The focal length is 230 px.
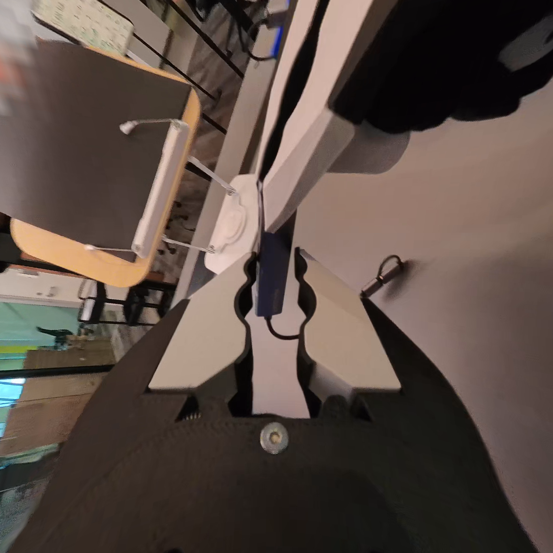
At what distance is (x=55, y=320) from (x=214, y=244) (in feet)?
16.200

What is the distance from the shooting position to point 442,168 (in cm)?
24.0

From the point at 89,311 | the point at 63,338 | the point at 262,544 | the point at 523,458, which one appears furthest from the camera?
the point at 63,338

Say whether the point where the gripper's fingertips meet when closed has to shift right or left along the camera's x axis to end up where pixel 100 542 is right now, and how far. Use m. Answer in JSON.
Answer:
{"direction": "left", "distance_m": 0.028}

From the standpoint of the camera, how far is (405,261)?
0.246m

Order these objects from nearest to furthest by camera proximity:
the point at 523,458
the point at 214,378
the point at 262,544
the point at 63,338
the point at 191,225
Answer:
the point at 262,544 < the point at 214,378 < the point at 523,458 < the point at 191,225 < the point at 63,338

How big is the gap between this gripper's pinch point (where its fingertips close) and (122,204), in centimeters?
33.6

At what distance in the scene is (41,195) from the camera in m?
0.375

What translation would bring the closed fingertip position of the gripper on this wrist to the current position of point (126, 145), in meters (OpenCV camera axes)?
(-0.232, -0.186, 0.207)

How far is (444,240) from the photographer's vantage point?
226mm

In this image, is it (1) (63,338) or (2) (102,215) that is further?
(1) (63,338)

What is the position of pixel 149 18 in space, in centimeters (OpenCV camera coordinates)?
(-229.5, -464.9, 418.7)

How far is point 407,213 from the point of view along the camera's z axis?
0.256 meters

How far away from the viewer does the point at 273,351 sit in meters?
0.354

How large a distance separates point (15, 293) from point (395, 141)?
14.590 ft

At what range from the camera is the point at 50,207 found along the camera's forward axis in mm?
373

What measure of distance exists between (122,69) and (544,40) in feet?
1.589

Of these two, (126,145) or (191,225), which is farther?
(191,225)

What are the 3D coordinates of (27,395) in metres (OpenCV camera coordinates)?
(-2.529, 1.205, 2.354)

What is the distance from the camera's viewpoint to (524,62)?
3.81 inches

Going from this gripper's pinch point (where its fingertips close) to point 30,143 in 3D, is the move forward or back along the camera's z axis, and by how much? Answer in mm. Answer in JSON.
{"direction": "forward", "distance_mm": 226}

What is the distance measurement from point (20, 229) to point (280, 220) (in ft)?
1.628

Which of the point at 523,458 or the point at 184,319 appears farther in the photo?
the point at 523,458

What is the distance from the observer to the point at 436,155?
0.247 m

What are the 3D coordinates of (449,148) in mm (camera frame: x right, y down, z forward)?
(178, -132, 239)

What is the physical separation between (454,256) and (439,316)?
0.190 ft

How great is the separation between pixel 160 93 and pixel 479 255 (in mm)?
464
